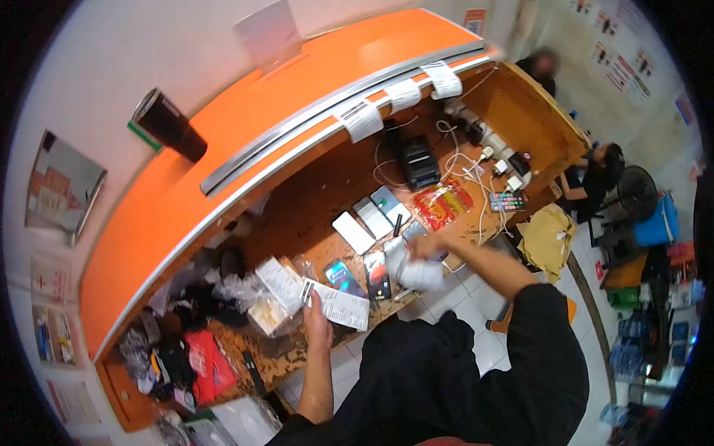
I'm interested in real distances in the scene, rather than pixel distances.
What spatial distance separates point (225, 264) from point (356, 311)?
0.577m

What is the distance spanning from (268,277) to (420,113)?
857 mm

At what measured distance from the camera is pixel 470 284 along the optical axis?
1.412 meters

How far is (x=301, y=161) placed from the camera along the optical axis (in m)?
0.461

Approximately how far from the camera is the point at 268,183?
448 mm

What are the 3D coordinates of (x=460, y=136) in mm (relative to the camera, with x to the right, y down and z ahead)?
(429, -359, 844)

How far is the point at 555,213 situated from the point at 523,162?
0.610 metres

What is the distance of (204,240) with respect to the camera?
17.81 inches

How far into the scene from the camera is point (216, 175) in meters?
0.428

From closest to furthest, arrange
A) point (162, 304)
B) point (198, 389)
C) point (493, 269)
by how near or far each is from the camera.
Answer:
point (493, 269) < point (162, 304) < point (198, 389)

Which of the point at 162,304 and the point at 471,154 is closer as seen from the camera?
the point at 162,304

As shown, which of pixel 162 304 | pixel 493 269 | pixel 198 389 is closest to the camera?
pixel 493 269

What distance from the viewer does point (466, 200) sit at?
770mm

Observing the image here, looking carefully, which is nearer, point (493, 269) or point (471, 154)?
point (493, 269)

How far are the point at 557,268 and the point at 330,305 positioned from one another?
1.249 meters

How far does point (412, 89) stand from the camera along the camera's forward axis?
0.450 m

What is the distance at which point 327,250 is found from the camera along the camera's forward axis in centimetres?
79.6

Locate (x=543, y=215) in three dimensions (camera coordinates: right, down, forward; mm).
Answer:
(1044, -52, 990)

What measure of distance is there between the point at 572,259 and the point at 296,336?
6.908 feet

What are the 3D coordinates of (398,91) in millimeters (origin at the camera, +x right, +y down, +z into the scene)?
(93, -293, 452)

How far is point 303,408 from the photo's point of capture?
0.366m

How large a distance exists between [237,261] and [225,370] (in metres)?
0.463

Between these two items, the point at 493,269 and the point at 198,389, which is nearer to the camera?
the point at 493,269
